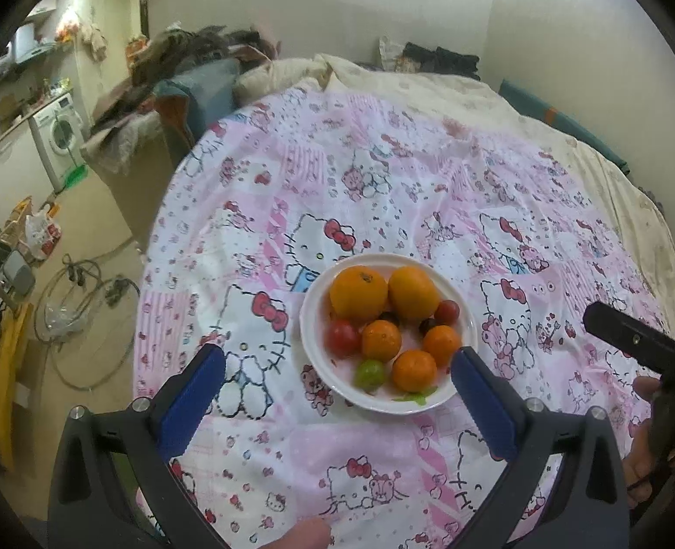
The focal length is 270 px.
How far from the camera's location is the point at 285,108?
20.28 inches

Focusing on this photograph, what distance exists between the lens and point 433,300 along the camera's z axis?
10.85 inches

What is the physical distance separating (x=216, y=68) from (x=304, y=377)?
2.074 ft

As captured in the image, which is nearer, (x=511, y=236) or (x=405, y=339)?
(x=405, y=339)

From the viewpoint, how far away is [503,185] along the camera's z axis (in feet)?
1.527

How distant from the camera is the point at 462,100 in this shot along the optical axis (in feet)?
3.030

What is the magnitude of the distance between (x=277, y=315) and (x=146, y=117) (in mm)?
633

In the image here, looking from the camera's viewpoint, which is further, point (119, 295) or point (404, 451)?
point (119, 295)

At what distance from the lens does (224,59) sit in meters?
0.521

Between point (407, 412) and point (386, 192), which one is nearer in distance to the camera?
point (407, 412)

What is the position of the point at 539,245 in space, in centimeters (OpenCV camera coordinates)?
(36.6, -5.2, 38.3)

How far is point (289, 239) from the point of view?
35.0cm

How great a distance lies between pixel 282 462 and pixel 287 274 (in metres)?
0.206

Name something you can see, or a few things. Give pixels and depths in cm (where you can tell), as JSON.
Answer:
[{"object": "pink cartoon-cat tablecloth", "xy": [379, 175], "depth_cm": 45.0}, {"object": "red tomato", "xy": [343, 336], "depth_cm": 26.0}, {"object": "green tomato", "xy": [370, 373], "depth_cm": 23.5}, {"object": "washing machine", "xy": [60, 135]}, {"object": "white plate", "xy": [310, 305], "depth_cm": 28.0}]

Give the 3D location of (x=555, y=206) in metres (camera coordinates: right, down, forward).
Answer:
(0.548, -0.168, 0.490)

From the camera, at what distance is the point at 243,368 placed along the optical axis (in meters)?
0.227

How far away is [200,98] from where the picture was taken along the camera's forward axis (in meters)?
0.325

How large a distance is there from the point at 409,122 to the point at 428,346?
2.167 ft
